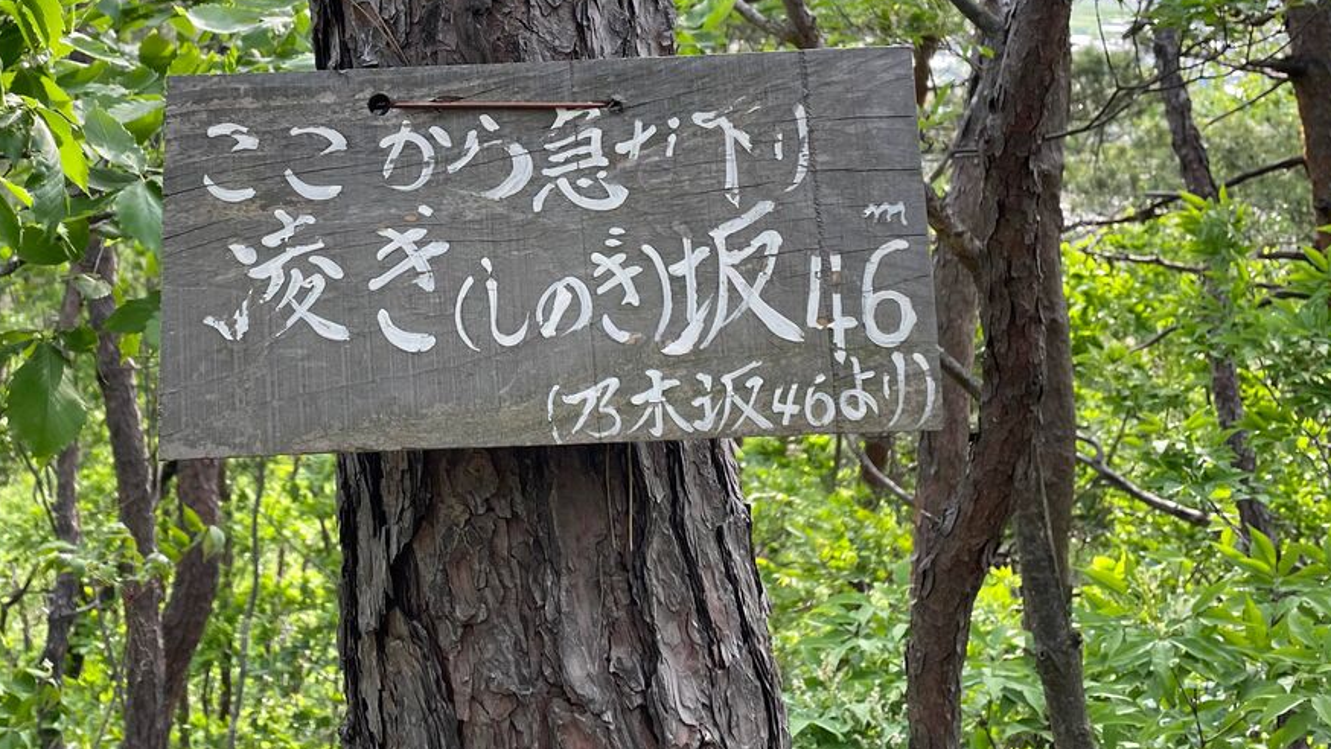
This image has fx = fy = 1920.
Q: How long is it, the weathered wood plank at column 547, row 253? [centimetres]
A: 49.3 centimetres
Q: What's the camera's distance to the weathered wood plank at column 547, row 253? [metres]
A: 1.251 metres
